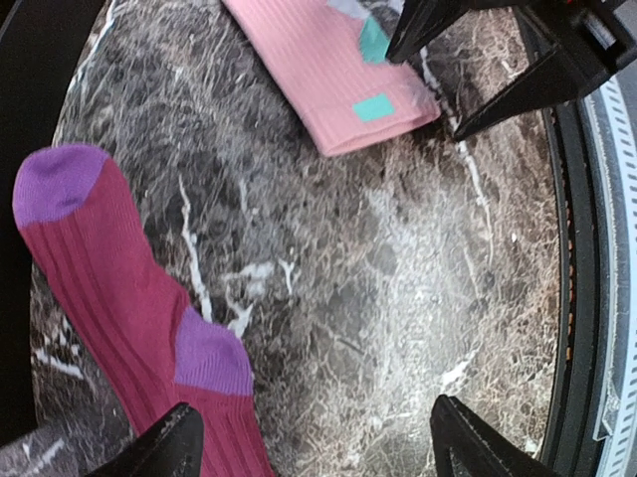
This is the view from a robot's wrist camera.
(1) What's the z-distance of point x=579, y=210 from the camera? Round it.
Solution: About 19cm
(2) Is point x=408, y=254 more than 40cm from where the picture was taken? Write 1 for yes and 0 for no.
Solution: 0
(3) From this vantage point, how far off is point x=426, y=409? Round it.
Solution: About 17cm
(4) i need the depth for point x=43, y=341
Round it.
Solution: About 16cm
